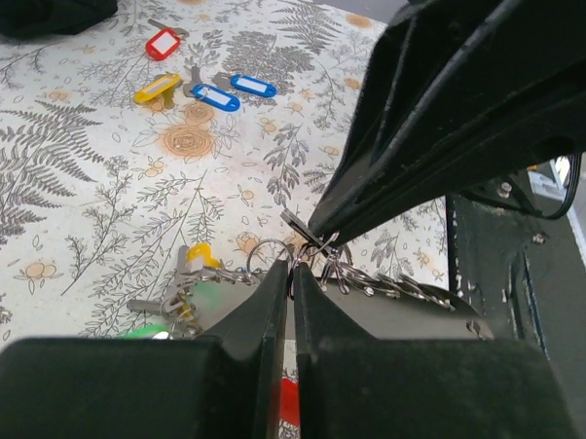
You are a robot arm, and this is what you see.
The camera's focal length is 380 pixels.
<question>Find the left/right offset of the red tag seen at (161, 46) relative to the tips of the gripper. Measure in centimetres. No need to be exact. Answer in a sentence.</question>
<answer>With respect to the gripper tips, the lateral displacement of the red tag seen at (161, 46) is 14 centimetres to the left.</answer>
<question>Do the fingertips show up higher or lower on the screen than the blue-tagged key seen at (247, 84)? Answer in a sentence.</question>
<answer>In the picture, the fingertips appear lower than the blue-tagged key seen at (247, 84).</answer>
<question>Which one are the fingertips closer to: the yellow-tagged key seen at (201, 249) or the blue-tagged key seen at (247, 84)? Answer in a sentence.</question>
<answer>Given the yellow-tagged key seen at (201, 249) and the blue-tagged key seen at (247, 84), the closer one to the gripper is the yellow-tagged key.</answer>
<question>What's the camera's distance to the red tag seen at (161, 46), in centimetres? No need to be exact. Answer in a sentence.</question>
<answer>The z-distance from the camera to the red tag seen at (161, 46) is 39 centimetres.</answer>
